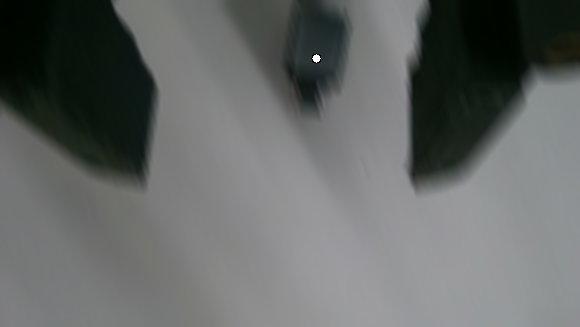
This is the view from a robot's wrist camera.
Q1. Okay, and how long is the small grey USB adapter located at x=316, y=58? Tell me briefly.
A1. Measured end to end, the small grey USB adapter located at x=316, y=58 is approximately 2.6cm.

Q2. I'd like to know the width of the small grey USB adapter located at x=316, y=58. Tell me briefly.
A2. The small grey USB adapter located at x=316, y=58 has a width of 1.4cm.

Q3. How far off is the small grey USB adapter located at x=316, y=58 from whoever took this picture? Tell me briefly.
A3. The camera sees the small grey USB adapter located at x=316, y=58 at a depth of 12.9cm.

